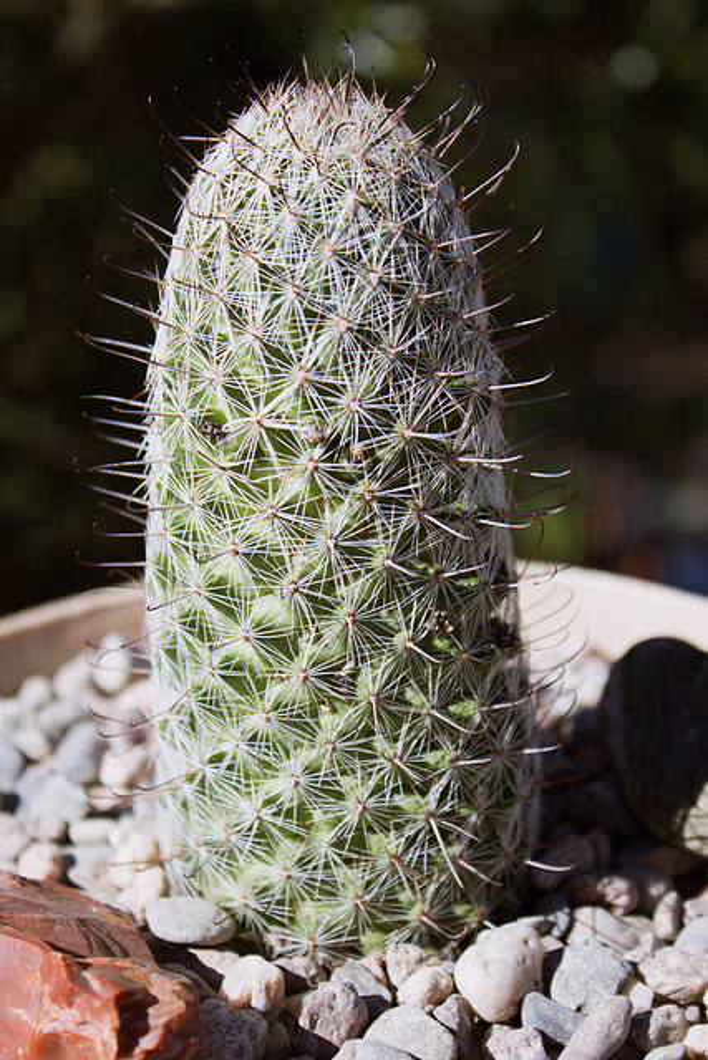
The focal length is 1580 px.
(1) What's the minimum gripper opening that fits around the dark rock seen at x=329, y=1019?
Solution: 9 mm
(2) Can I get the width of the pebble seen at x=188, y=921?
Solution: 7 mm
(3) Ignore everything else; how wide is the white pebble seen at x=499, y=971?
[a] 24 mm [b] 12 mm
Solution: [b]
